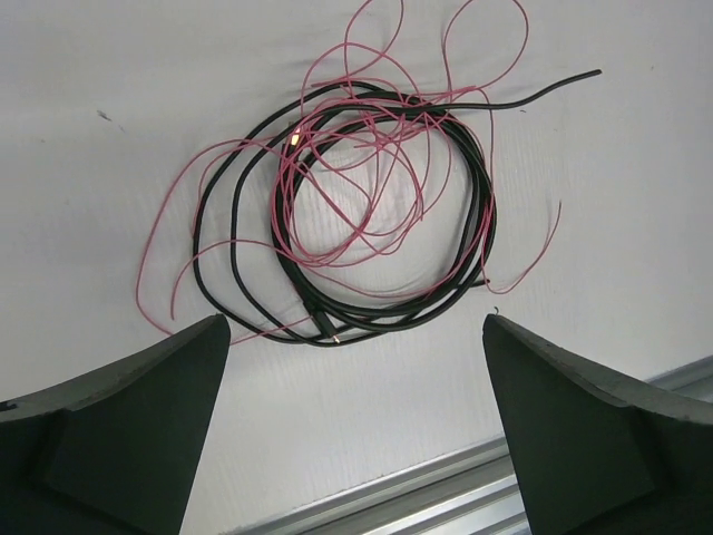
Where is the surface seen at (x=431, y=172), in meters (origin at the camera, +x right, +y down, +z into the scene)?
(0.057, -0.074, 0.292)

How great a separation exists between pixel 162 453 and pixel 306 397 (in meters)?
0.204

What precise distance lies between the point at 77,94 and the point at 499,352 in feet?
0.821

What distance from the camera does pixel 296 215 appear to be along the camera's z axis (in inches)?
10.85

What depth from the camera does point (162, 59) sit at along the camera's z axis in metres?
0.242

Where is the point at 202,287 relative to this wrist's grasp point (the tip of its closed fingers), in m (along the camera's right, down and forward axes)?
(-0.086, -0.014, 0.118)

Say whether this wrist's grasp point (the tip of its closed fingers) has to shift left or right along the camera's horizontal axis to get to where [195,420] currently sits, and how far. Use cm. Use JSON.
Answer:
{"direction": "left", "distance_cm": 4.0}

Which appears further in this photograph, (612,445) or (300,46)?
(300,46)

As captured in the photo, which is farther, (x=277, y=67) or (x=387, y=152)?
(x=387, y=152)

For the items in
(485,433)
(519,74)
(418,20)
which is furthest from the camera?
(485,433)

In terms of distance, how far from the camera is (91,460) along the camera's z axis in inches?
3.02

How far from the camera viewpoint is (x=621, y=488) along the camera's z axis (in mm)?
71

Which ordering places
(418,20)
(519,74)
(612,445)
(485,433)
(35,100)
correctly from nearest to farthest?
(612,445) < (35,100) < (418,20) < (519,74) < (485,433)

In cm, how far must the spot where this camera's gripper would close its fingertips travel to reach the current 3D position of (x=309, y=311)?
13.6

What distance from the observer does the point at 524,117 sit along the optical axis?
0.302m

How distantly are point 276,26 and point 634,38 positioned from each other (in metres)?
0.265

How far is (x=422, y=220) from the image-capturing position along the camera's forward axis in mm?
297

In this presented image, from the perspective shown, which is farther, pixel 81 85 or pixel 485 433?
pixel 485 433

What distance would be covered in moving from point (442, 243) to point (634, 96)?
19.2 centimetres

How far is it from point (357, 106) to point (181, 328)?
0.170 m

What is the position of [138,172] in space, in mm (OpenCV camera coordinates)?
(-118, -63, 249)

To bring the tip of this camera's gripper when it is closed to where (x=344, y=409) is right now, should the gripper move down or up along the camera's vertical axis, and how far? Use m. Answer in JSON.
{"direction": "down", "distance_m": 0.073}

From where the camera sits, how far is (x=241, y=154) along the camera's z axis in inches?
10.25

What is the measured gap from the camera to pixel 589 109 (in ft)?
1.032

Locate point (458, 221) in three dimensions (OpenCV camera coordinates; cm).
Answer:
(7.8, -4.3, 30.4)

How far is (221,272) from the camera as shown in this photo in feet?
0.888

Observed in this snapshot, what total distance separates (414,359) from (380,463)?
8.3 centimetres
